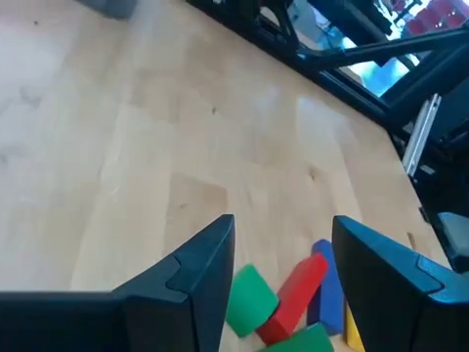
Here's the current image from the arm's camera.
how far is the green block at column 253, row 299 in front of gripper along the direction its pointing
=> The green block at column 253, row 299: 0.062 m.
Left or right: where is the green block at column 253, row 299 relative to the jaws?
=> The green block at column 253, row 299? left.
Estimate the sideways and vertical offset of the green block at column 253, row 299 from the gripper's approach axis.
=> It's 0.011 m left and 0.081 m down.
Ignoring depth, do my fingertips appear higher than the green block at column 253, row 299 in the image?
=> Yes.
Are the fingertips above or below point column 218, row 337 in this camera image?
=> In the camera image, the fingertips are above point column 218, row 337.
